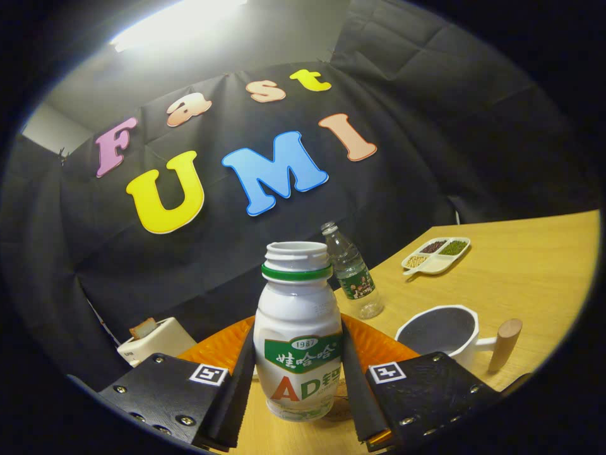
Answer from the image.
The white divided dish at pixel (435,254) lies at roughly 44.5cm from the camera.
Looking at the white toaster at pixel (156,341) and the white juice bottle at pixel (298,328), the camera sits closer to the white juice bottle.
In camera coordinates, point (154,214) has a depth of 63.8cm.
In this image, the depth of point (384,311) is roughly 33.7cm.
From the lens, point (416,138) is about 90.0cm away.
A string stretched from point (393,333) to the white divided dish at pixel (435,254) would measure 29.5cm.
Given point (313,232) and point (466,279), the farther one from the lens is point (313,232).
